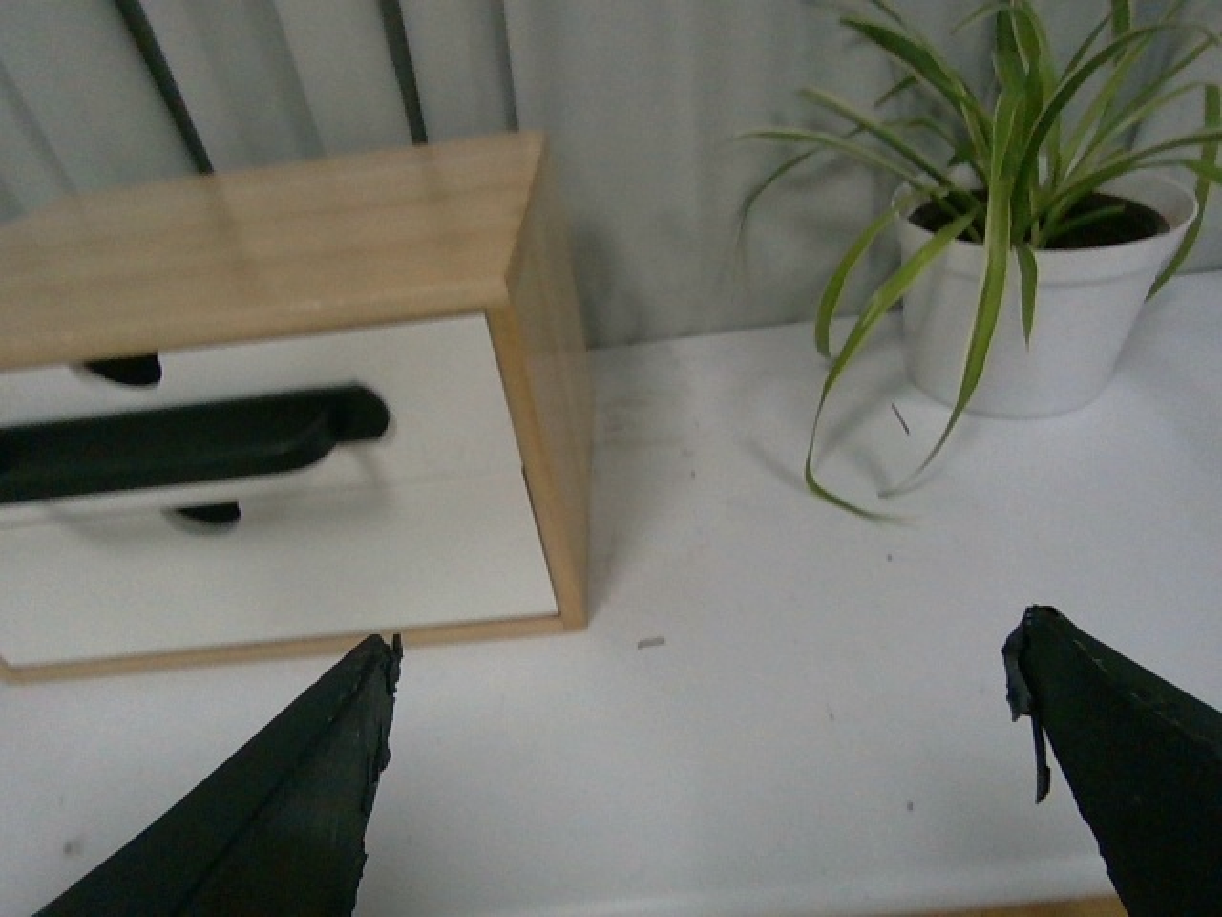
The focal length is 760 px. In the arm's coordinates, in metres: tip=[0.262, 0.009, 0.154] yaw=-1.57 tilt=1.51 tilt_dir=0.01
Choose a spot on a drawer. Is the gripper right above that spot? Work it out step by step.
Drawer: pixel (442, 373)
Where the gripper would land: below the picture
Gap right in the picture ≈ -0.089 m
Gap up in the picture ≈ 0.215 m
Picture right, in the arm's axes = (cos(yaw), sin(yaw)) = (cos(-1.57), sin(-1.57)) = (0.001, -1.000)
Picture up, in the arm's axes = (-sin(yaw), cos(yaw)) = (1.000, 0.001)
Move = gap right * picture right + gap up * picture up = -0.089 * (0.001, -1.000) + 0.215 * (1.000, 0.001) = (0.215, 0.089) m
Goal = tip + move = (0.262, 0.009) + (0.215, 0.089) = (0.477, 0.098) m
Length of the move = sqrt(0.215^2 + 0.089^2) = 0.233 m
Lined up (within 0.02 m)? 0.233 >= 0.02, so no
